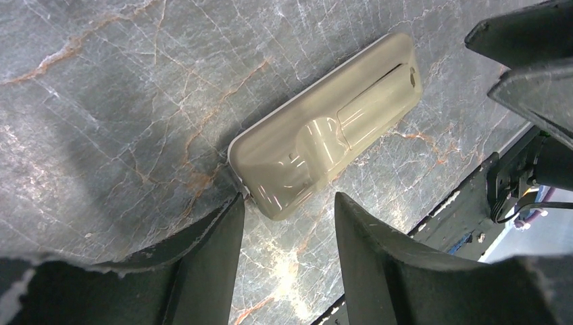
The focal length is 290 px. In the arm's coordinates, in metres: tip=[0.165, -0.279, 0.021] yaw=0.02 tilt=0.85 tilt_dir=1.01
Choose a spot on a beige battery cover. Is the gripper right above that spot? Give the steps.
Beige battery cover: pixel (299, 147)
Where the gripper would land: (287, 200)
Offset right in the picture: about 0.004 m
Offset up in the picture: about 0.028 m
Picture right, in the arm's axes = (cos(yaw), sin(yaw)) = (cos(0.02), sin(0.02)) = (1.000, 0.020)
Picture up, in the arm's axes = (-sin(yaw), cos(yaw)) = (-0.020, 1.000)
Move = offset right * picture right + offset up * picture up = 0.004 * (1.000, 0.020) + 0.028 * (-0.020, 1.000) = (0.003, 0.028) m
New position = tip + move = (0.165, -0.279) + (0.003, 0.028) = (0.168, -0.251) m
Distance to move = sqrt(0.003^2 + 0.028^2) = 0.028 m
Lined up (within 0.02 m)? 0.028 >= 0.02, so no
